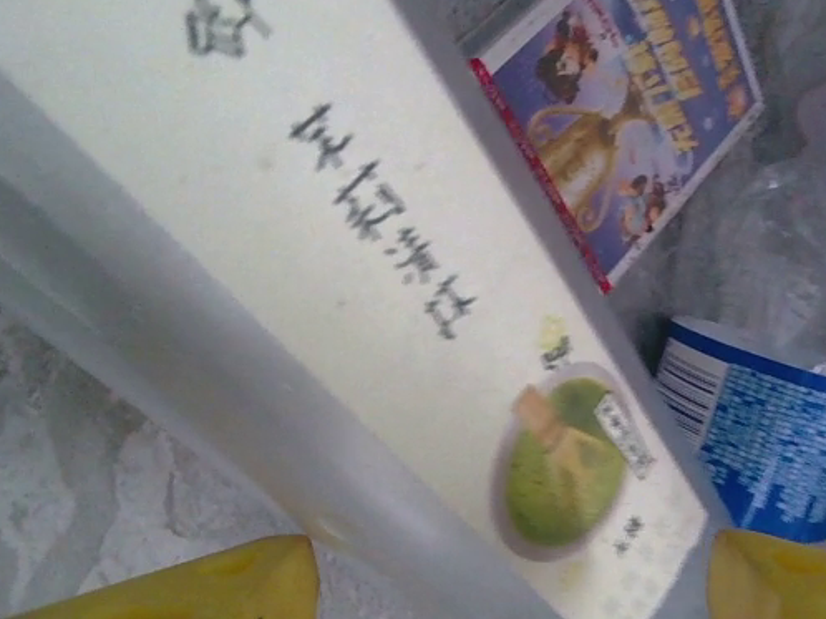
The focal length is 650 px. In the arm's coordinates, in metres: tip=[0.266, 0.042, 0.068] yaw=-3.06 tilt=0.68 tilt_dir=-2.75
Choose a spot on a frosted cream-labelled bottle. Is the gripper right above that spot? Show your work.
Frosted cream-labelled bottle: at (239, 231)
Spot straight below the gripper: (509, 569)
Offset right in the picture ≈ -0.032 m
Offset up in the picture ≈ 0.051 m
Picture right, in the arm's axes = (cos(yaw), sin(yaw)) = (cos(-3.06), sin(-3.06)) = (-0.997, -0.082)
Picture up, in the arm's axes = (-sin(yaw), cos(yaw)) = (0.082, -0.997)
Move = offset right · picture right + offset up · picture up = -0.032 · (-0.997, -0.082) + 0.051 · (0.082, -0.997) = (0.036, -0.048) m
Target = tip + move = (0.266, 0.042) + (0.036, -0.048) = (0.302, -0.006) m
Distance to move = √(0.036² + (-0.048)²) = 0.060 m
Lined up (within 0.02 m)? 0.060 ≥ 0.02, so no
